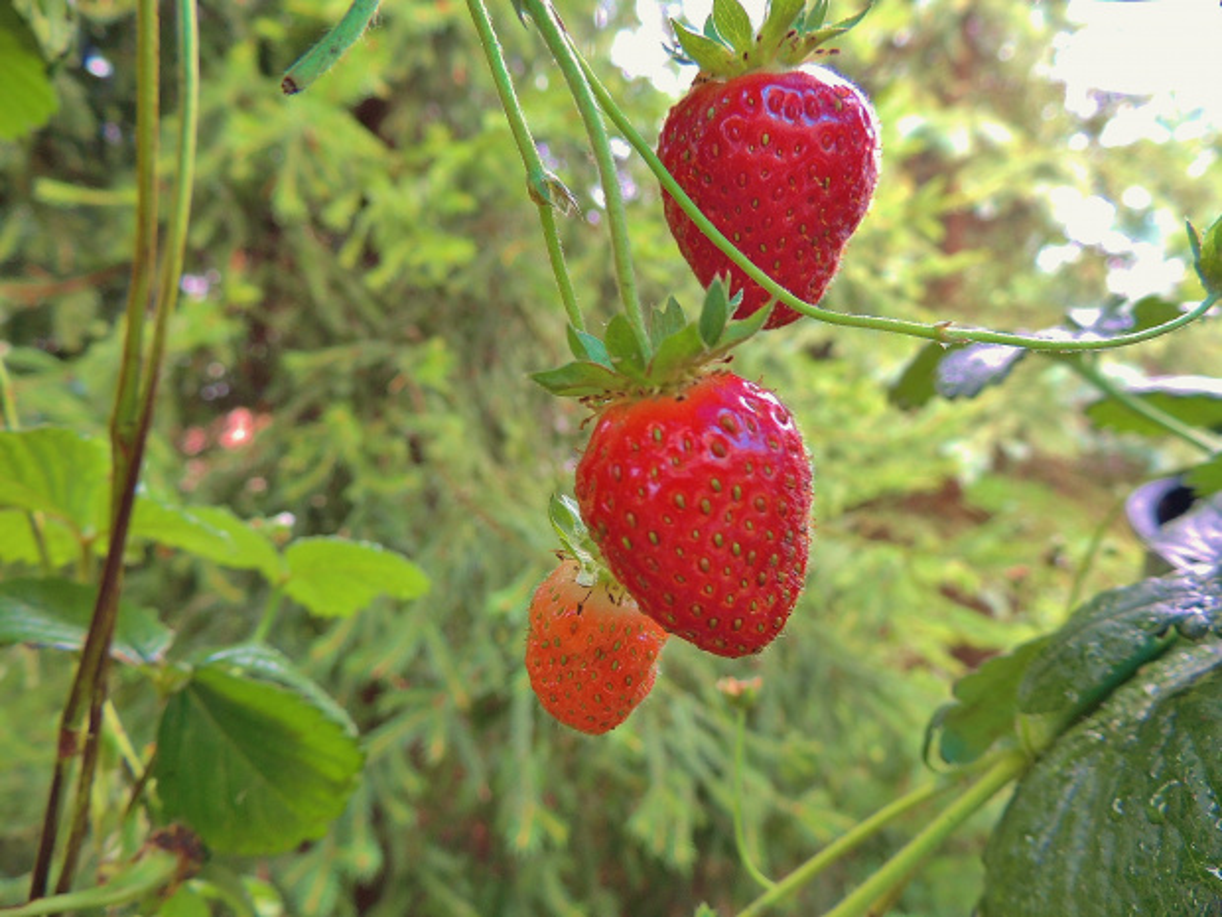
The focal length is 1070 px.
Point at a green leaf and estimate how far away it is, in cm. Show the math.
Location: (253, 760)
Endpoints: (162, 718), (345, 803)
Apparent size = sqrt((345 - 162)^2 + (803 - 718)^2) = 202 px
Actual size: about 3.3 cm
Depth = focal length * actual size / apparent size = 1070 * 3.3 / 202 = 17.5 cm
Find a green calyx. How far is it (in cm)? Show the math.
Location: (661, 357)
Endpoints: (544, 387), (769, 312)
Apparent size = sqrt((769 - 544)^2 + (387 - 312)^2) = 237 px
Actual size: about 2.7 cm
Depth = focal length * actual size / apparent size = 1070 * 2.7 / 237 = 12.2 cm
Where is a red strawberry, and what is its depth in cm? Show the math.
Location: (702, 509)
Endpoints: (665, 391), (747, 653)
Apparent size = sqrt((747 - 665)^2 + (653 - 391)^2) = 275 px
Actual size: about 3.2 cm
Depth = focal length * actual size / apparent size = 1070 * 3.2 / 275 = 12.5 cm
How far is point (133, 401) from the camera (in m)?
0.149
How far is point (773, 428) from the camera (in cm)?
12.7
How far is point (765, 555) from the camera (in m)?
0.127
